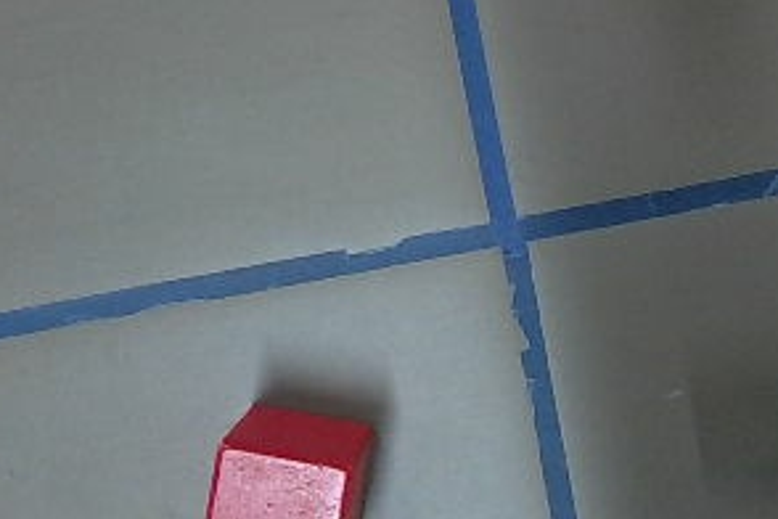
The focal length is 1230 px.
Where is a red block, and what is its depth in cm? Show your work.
Position in the image: (289, 485)
Endpoints: (214, 484), (360, 511)
Apparent span = √((360 - 214)² + (511 - 484)²) = 148 px
Physical span ≈ 5.1 cm
Depth = focal length × physical span / apparent span = 1230 × 5.1 / 148 = 42.4 cm
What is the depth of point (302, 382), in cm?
47.5
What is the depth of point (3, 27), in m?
0.462
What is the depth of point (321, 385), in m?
0.475
